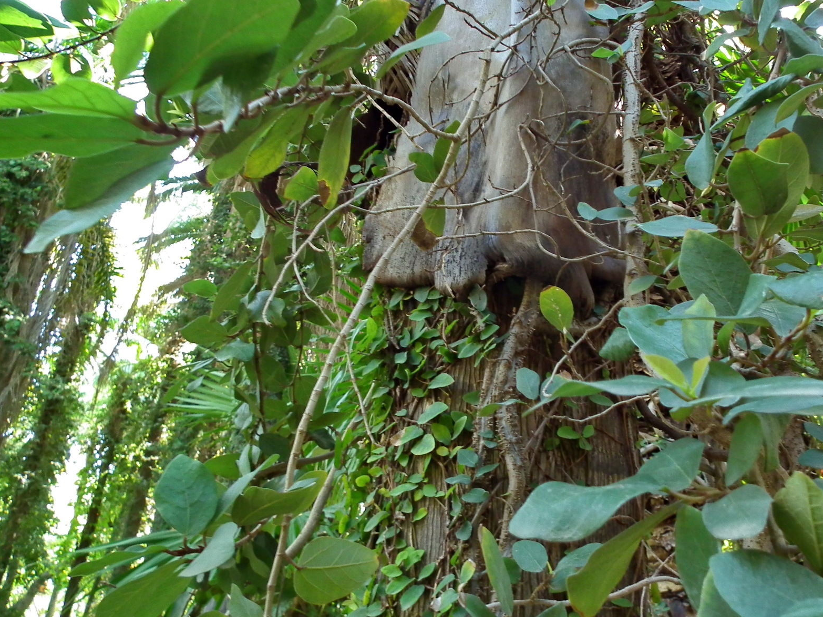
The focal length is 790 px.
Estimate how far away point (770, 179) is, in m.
0.512
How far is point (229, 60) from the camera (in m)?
0.426
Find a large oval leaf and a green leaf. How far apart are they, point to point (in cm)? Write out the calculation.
Large oval leaf: pixel (217, 34), depth ≈ 41.1 cm
Green leaf: pixel (603, 502), depth ≈ 40.7 cm
Offset across the image ≈ 31.6 cm
Depth offset = 41.1 - 40.7 = 0.4 cm
Distance = sqrt(offset across the image^2 + depth offset^2) = sqrt(31.6^2 + 0.4^2) = 31.6 cm
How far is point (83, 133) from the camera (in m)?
0.421
